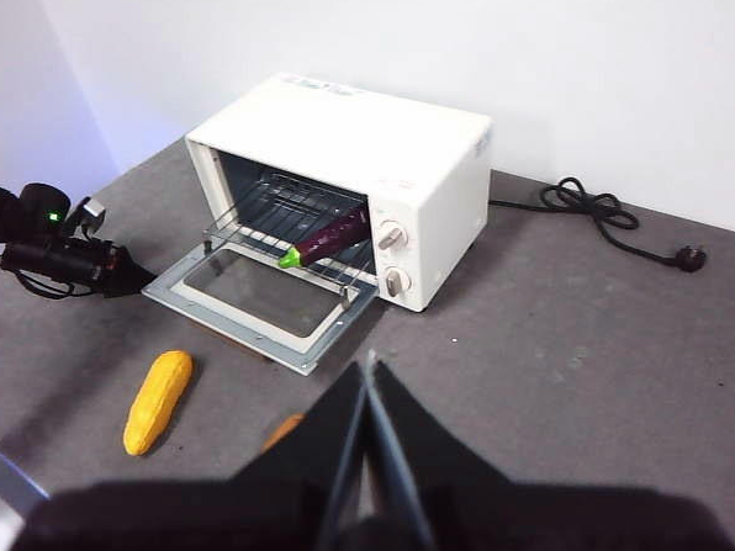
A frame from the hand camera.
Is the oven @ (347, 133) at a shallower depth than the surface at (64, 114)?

Yes.

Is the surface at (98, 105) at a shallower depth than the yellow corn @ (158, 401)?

No.

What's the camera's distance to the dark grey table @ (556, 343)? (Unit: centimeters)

About 69.8 centimeters from the camera.

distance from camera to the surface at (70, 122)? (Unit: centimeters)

Somewhere near 152.1 centimeters.

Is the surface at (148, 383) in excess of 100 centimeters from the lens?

No.

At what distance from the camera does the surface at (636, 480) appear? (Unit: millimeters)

It's about 570 millimeters away.

